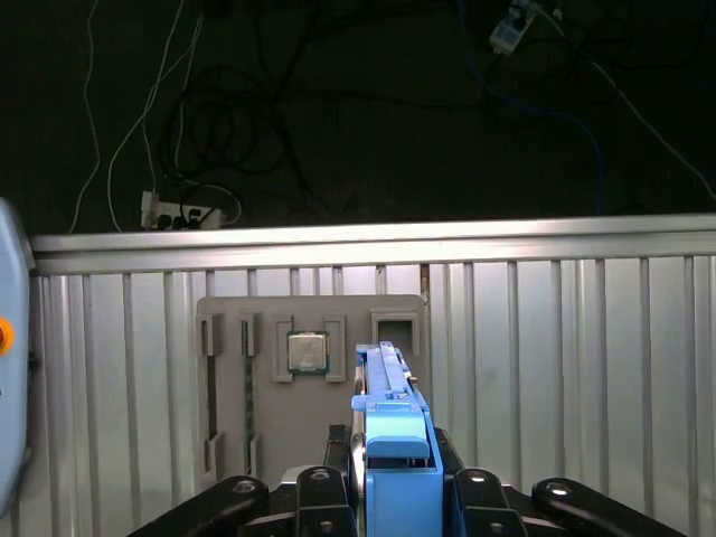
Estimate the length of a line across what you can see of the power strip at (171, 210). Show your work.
Physical span ≈ 21.3 cm
Edges: (141, 210), (219, 210)
Span in pixels = 219 - 141 = 78 px
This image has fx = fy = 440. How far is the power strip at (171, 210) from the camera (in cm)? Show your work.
Depth = focal length × physical span / span in pixels = 440 × 21.3 / 78 = 120.2 cm
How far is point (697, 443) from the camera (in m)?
0.40
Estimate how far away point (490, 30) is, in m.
1.22
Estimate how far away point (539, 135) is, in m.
1.23
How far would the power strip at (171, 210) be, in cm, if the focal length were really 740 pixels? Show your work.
Depth = focal length × physical span / span in pixels = 740 × 21.3 / 78 = 202.1 cm
